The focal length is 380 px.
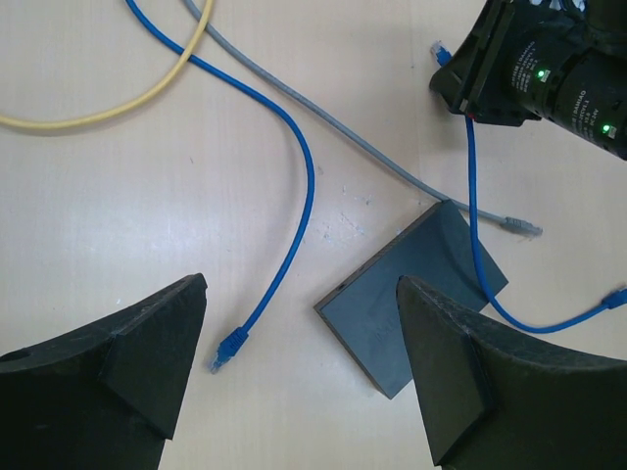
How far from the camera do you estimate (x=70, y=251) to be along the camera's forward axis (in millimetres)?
297

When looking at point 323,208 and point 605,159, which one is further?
point 605,159

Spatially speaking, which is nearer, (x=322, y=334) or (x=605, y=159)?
(x=322, y=334)

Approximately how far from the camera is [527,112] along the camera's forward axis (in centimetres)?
30.3

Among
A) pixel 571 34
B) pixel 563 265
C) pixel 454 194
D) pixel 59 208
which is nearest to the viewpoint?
pixel 571 34

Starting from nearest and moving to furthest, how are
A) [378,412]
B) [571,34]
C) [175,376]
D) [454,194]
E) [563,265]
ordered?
[175,376]
[571,34]
[378,412]
[454,194]
[563,265]

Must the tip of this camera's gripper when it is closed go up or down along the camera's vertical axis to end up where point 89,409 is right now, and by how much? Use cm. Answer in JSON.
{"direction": "down", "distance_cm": 1.8}

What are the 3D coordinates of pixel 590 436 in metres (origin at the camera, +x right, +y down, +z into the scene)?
(0.038, 0.027, 0.053)

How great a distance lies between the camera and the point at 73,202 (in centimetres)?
30.1

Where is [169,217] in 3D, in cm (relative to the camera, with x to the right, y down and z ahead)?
(-12.1, -1.9, 31.6)

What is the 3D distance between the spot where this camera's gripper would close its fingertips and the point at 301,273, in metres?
0.188

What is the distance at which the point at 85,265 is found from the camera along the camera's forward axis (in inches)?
11.76

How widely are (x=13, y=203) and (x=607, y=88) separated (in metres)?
0.408

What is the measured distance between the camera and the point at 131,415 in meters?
0.093

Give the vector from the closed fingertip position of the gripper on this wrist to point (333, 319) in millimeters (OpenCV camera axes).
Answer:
(20, 50, 170)

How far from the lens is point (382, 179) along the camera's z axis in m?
0.362

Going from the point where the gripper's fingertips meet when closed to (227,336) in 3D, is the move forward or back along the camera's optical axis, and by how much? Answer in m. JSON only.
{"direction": "forward", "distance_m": 0.160}

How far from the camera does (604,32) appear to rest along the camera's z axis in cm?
19.3

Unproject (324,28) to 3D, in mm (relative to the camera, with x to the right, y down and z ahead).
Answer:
(8, -202, 363)

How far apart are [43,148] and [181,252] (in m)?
0.134

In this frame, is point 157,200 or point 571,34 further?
point 157,200

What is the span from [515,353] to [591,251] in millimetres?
432

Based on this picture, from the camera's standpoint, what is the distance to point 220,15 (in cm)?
34.4

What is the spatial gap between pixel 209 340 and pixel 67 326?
10.7 centimetres

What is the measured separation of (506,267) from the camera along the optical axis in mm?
387

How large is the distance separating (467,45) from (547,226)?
0.686 feet

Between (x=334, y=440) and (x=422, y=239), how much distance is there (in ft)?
0.633
